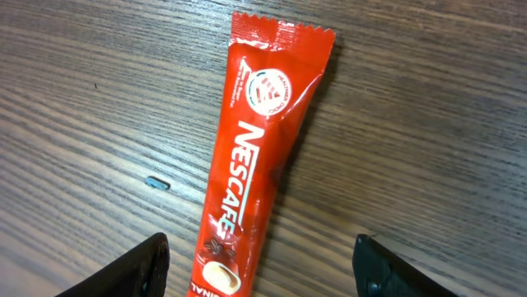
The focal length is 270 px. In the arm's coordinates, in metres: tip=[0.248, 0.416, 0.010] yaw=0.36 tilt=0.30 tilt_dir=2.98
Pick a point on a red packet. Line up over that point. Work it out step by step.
Red packet: at (278, 49)
Where the gripper would land: (267, 230)
Error right in the picture ≈ 0.003 m
Error up in the picture ≈ 0.066 m
Picture right, in the arm's axes = (cos(yaw), sin(yaw)) = (cos(0.36), sin(0.36)) = (0.936, 0.352)
Picture up, in the arm's axes = (-sin(yaw), cos(yaw)) = (-0.352, 0.936)
Move = error right × picture right + error up × picture up = 0.003 × (0.936, 0.352) + 0.066 × (-0.352, 0.936) = (-0.020, 0.063) m
New position = tip + move = (0.248, 0.416) + (-0.020, 0.063) = (0.228, 0.479) m
Length of the move = √((-0.020)² + 0.063²) = 0.066 m
Lined up before moving (within 0.02 m)? 0.066 ≥ 0.02, so no
